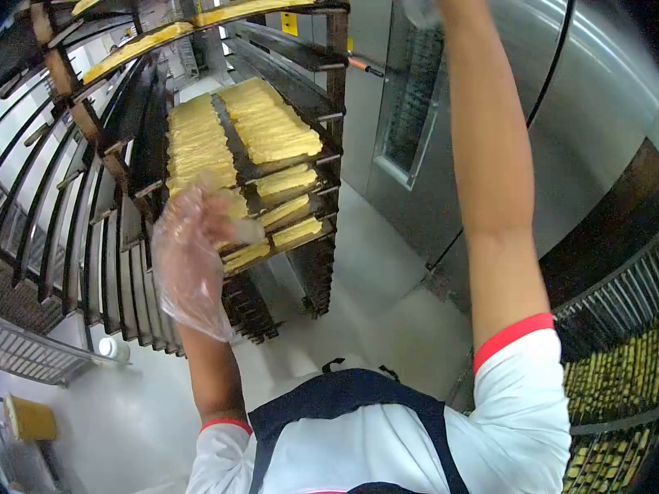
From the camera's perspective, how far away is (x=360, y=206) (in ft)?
6.439

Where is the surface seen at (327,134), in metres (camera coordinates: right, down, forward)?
(-0.002, -0.218, 0.461)

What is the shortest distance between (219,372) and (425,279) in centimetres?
157.3

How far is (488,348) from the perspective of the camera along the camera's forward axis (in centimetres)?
17.6

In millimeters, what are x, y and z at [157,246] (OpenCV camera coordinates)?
(-176, -2, 219)

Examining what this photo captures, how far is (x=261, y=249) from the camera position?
64.6cm

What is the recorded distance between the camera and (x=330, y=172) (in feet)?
1.737

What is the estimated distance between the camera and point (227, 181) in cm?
41.3

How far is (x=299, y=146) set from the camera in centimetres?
44.0

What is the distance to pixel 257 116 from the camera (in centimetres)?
50.3

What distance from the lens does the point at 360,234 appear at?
74.27 inches

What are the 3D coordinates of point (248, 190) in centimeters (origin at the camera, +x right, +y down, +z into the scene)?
(-17.0, -12.0, 50.9)

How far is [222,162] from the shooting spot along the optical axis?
0.422m
